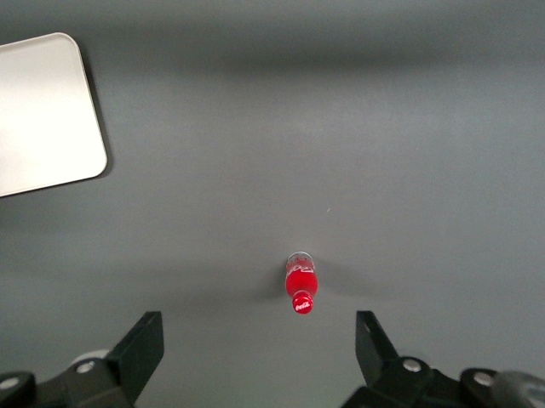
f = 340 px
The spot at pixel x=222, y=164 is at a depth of 609 millimeters.
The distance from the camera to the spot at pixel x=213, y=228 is 627 millimeters.
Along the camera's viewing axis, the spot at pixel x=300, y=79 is 586 millimeters out.
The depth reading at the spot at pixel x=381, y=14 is 565 millimeters.
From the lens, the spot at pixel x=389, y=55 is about 576 millimeters away.
